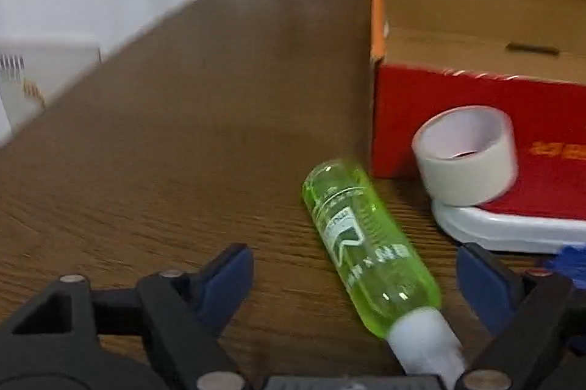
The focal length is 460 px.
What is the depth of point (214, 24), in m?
0.47
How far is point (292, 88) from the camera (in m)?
0.35
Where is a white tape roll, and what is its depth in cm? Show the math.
Position in the image: (471, 165)
Opposite edges: (419, 168), (513, 145)
Size in the image = sqrt((513 - 419)**2 + (168 - 145)**2) = 97 px
Actual size ~ 4.4 cm
Distance from the camera = focal length * actual size / size in the image = 460 * 4.4 / 97 = 20.9 cm
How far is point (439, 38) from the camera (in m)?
0.44
